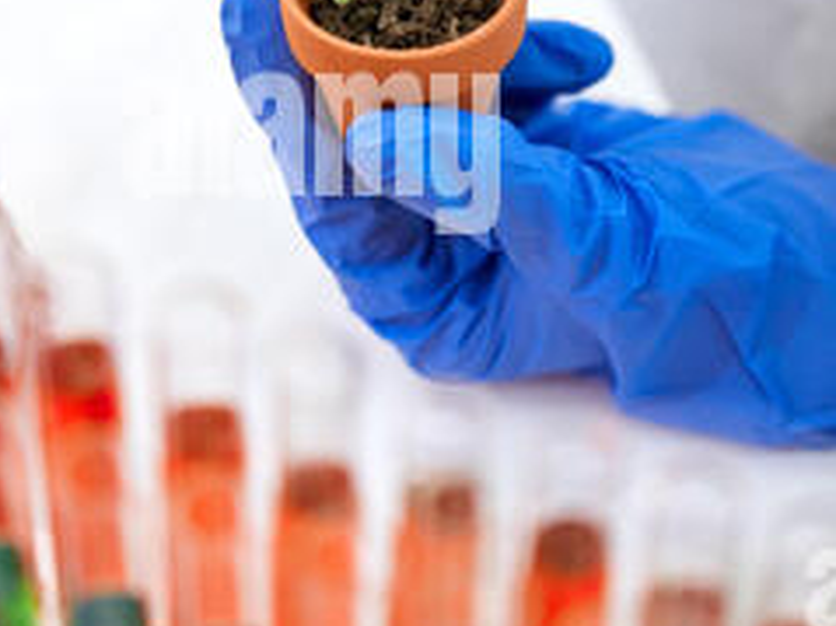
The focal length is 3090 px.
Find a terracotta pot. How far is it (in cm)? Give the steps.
Pixel: (407, 68)
Opposite edges: (288, 40), (522, 12)
Apparent size = √((522 - 288)² + (40 - 12)²) = 236 px
True size ≈ 5.7 cm
Depth = focal length · true size / apparent size = 3090 · 5.7 / 236 = 74.6 cm
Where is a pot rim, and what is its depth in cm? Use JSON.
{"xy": [414, 50], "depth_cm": 74.1}
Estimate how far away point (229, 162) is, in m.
0.908
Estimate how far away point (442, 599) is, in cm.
66.6
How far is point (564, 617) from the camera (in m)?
0.649
